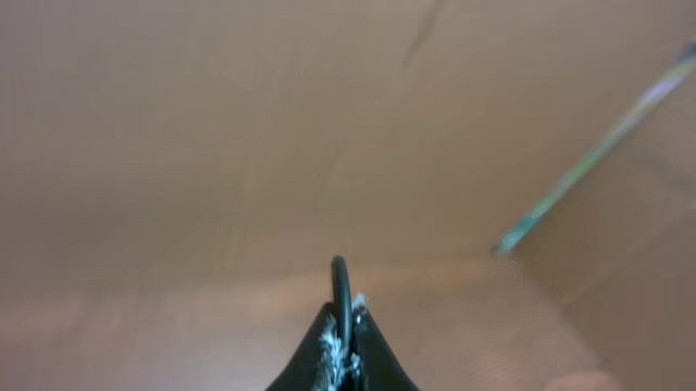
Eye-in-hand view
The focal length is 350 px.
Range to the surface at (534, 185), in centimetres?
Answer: 92.0 centimetres
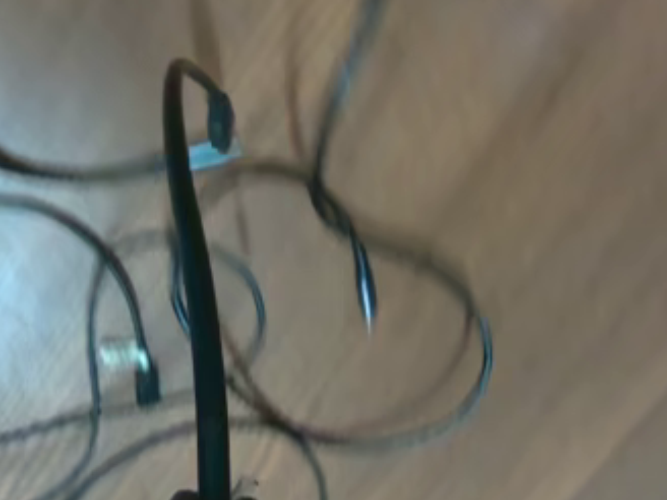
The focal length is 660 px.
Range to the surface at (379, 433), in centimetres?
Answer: 41.5 centimetres
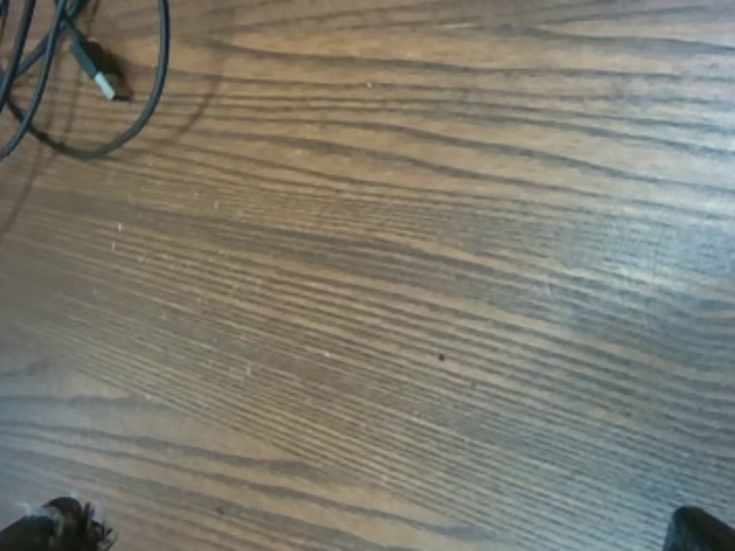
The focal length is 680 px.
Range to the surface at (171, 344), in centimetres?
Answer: 30.5 centimetres
